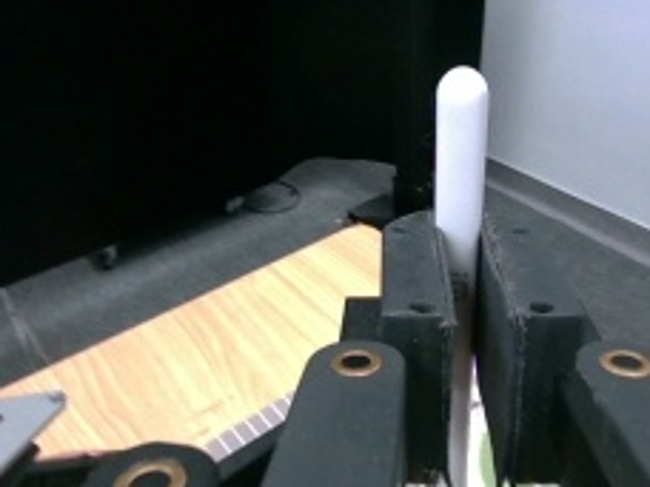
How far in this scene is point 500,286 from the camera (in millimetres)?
82

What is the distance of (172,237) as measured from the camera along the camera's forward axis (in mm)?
1799

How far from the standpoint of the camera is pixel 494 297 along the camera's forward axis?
84mm

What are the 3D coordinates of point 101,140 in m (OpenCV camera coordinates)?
(-0.507, -0.238, 1.490)

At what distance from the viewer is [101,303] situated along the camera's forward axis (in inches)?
62.00

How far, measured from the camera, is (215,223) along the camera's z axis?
6.063ft

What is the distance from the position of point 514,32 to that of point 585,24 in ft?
0.801

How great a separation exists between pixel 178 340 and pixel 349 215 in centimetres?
119.6

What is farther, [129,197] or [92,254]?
[92,254]

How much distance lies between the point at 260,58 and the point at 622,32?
2.958ft

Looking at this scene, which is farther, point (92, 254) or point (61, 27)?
point (92, 254)

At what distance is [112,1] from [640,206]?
1357 millimetres

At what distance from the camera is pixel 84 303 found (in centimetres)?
158.0

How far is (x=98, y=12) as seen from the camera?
133.9 centimetres

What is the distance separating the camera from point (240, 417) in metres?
0.541

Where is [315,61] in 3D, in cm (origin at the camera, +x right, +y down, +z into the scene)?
(-2.2, -49.4, 167.6)

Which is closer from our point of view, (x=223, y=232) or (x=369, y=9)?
(x=369, y=9)

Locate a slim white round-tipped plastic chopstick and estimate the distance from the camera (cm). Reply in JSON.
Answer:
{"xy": [460, 169], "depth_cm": 9.1}
